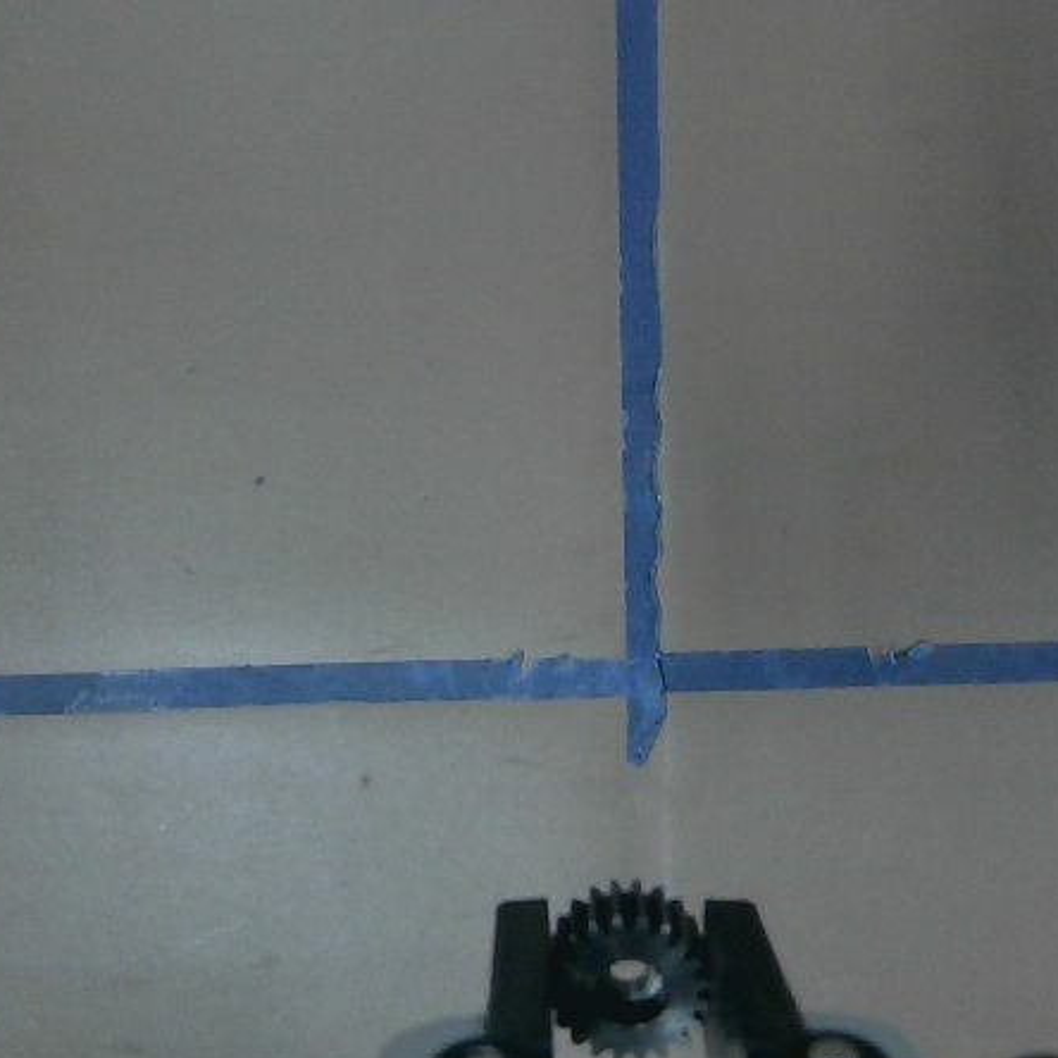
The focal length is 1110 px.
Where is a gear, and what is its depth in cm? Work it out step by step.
Location: (630, 990)
Opposite edges: (630, 887), (630, 1054)
Apparent size = 1054 - 887 = 167 px
Actual size ≈ 2.2 cm
Distance = focal length · actual size / apparent size = 1110 · 2.2 / 167 = 14.6 cm
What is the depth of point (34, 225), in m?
0.269
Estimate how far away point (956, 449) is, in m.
0.271
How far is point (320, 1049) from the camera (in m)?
0.280
